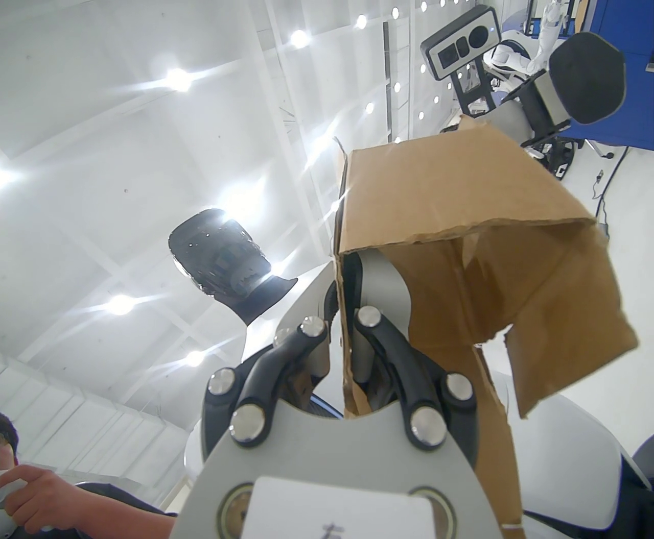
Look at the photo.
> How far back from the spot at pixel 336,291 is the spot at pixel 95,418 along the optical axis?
279 cm.
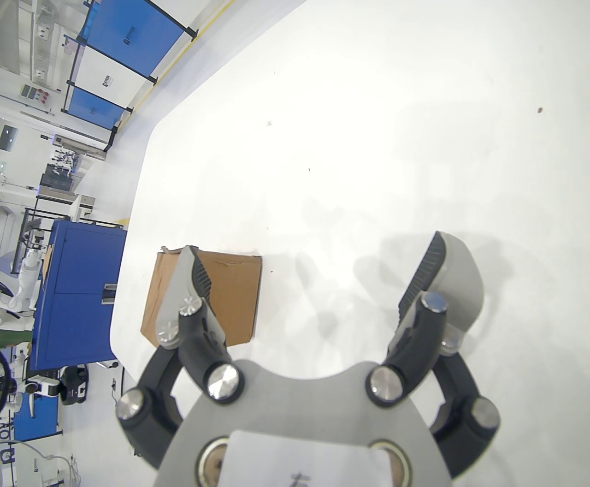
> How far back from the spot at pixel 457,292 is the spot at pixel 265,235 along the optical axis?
17 cm.
